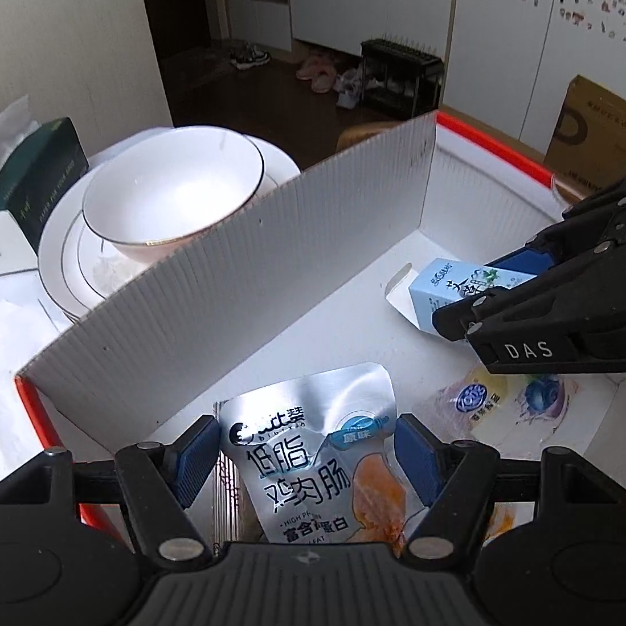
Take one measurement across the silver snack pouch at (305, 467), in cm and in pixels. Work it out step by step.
Actual size ≈ 5.5 cm
Edges: (243, 479), (386, 452)
Apparent size = sqrt((386 - 243)^2 + (479 - 452)^2) = 146 px
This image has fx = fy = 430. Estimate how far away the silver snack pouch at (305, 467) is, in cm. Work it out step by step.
Depth = focal length * actual size / apparent size = 430 * 5.5 / 146 = 16.2 cm
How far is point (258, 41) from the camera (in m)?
2.33
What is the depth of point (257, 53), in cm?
224.0
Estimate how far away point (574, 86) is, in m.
1.11
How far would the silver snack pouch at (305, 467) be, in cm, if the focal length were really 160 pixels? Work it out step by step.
Depth = focal length * actual size / apparent size = 160 * 5.5 / 146 = 6.0 cm
